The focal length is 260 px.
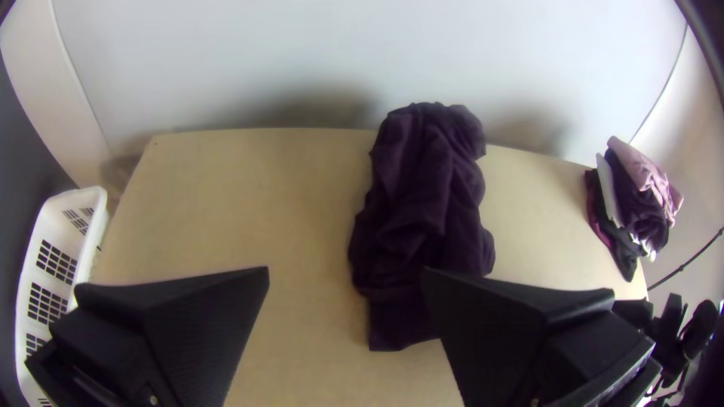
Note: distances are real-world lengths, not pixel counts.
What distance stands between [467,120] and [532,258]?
0.247 meters

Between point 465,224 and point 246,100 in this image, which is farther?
point 246,100

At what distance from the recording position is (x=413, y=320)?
26.8 cm

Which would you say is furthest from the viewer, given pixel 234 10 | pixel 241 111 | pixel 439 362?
pixel 241 111

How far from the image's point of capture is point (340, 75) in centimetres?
48.0

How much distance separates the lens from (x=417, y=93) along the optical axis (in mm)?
514

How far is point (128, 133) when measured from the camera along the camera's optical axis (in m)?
0.549

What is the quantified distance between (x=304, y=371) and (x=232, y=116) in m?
0.547

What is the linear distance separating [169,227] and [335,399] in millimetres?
332

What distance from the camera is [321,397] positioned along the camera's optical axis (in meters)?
0.233

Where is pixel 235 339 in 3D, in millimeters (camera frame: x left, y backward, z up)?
(38, -77, -46)

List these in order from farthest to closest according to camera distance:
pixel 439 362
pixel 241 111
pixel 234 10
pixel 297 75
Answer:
pixel 241 111 > pixel 297 75 > pixel 234 10 > pixel 439 362

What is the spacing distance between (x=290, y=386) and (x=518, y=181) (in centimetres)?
51.3

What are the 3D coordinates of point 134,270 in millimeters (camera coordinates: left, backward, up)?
(313, -289, -92)

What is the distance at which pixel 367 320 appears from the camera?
0.941 feet

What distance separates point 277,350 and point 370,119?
505 mm

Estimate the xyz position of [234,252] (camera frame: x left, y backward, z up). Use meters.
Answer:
(0.145, -0.322, -0.059)

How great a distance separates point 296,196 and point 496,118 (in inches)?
21.06

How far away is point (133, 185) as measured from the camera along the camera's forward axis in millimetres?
373

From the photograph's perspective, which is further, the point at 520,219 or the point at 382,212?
the point at 520,219

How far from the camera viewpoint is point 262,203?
36.8cm

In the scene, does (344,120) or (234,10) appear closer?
(234,10)

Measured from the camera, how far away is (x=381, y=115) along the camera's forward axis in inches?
22.31
